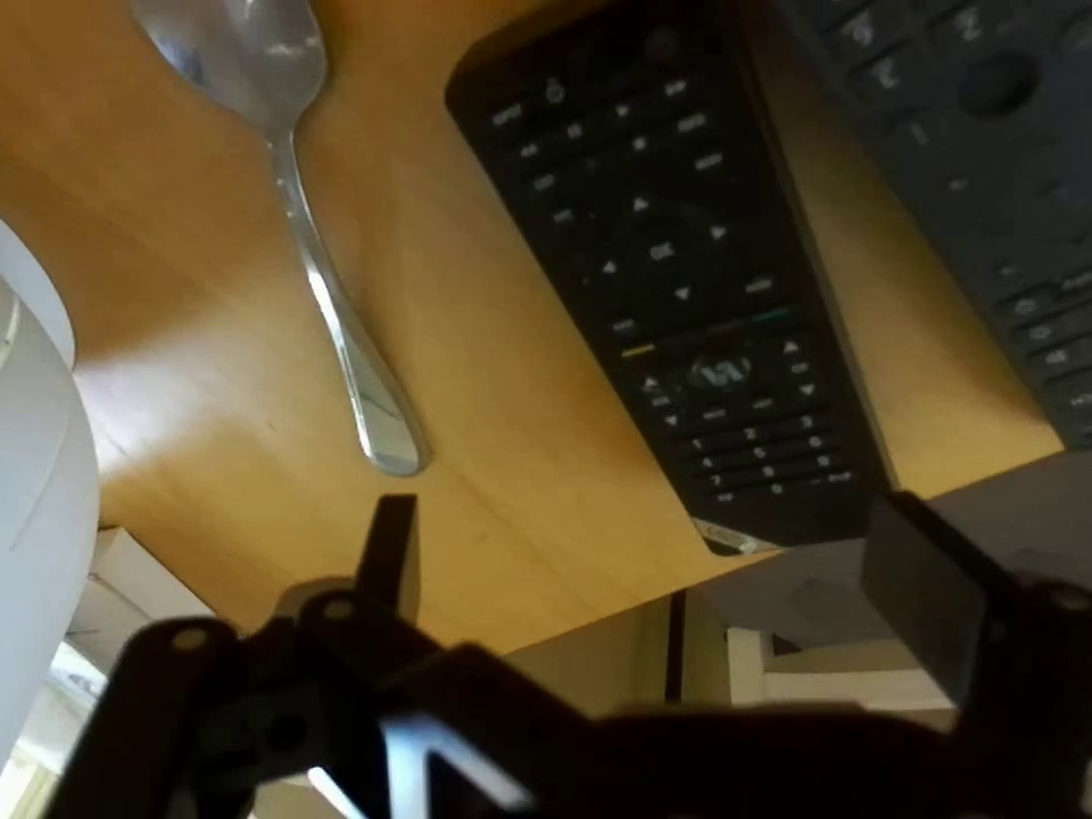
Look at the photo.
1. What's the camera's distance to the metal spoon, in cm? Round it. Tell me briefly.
19cm, roughly.
